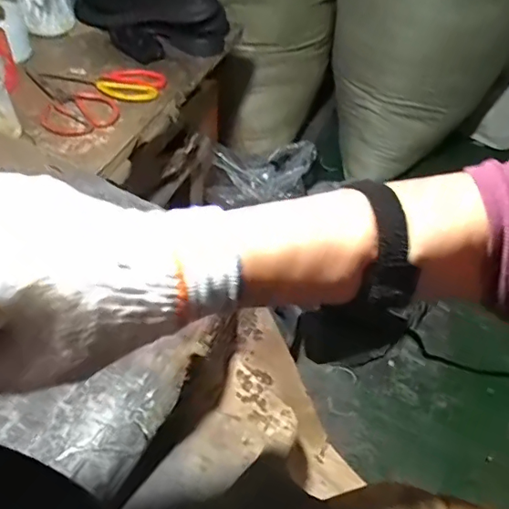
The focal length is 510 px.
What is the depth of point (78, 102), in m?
0.807
